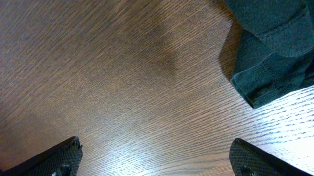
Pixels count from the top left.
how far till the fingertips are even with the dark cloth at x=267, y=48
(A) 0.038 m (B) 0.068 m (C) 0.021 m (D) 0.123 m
(A) 0.038 m
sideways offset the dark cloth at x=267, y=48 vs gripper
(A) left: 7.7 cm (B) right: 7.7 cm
(B) right: 7.7 cm
